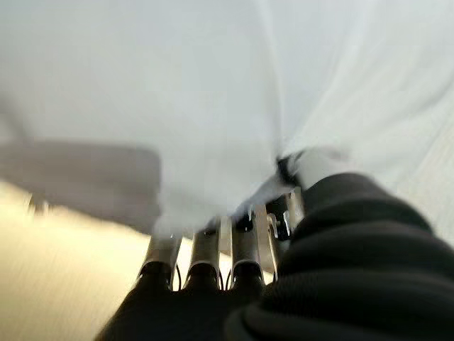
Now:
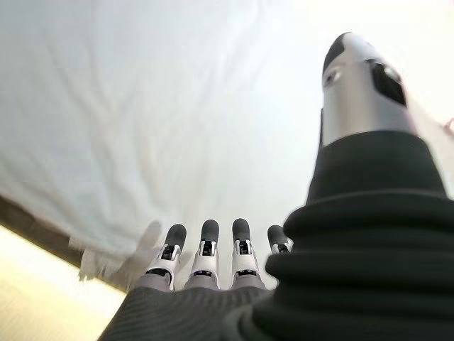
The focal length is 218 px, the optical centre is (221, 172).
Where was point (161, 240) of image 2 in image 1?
[161, 149]
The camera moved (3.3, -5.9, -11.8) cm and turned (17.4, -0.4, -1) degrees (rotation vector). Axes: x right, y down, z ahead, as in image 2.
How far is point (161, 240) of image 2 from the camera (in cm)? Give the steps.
In image 1: (161, 149)
Lens distortion: small
With the camera's turn undone = (161, 149) rotated by (-17.4, 0.4, 1) degrees = (162, 215)
Parallax in y = 215 - 240 = -25 px
Pixels from centre = 215 - 172 = 43 px
Depth = (focal length × move down - pixels from centre × move ahead) / parallax = (218 × (-5.9) - 43 × (-11.8)) / (-25) = (-1286.2 - (-507.4)) / (-25) = -778.8 / (-25) = 31.2 cm
